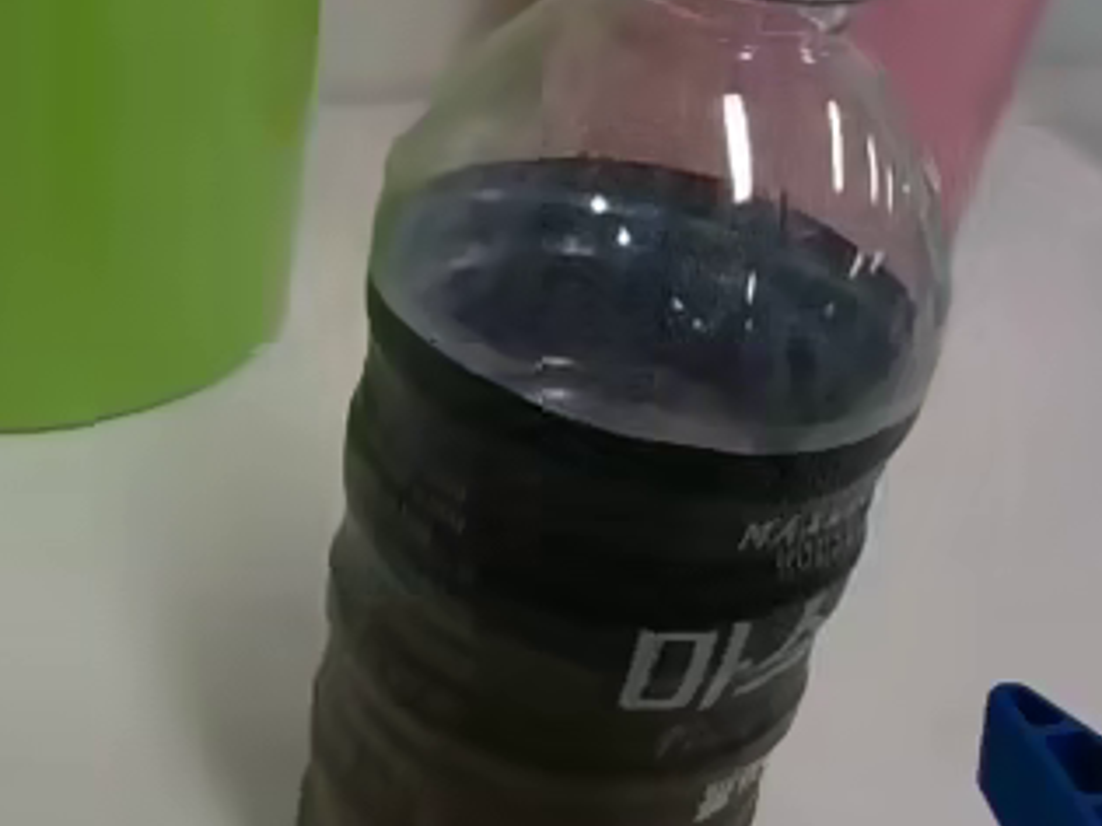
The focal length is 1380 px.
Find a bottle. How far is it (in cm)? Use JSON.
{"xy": [624, 432], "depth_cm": 14.1}
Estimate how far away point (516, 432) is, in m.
0.144
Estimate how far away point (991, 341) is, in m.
0.424
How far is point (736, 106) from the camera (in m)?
0.139
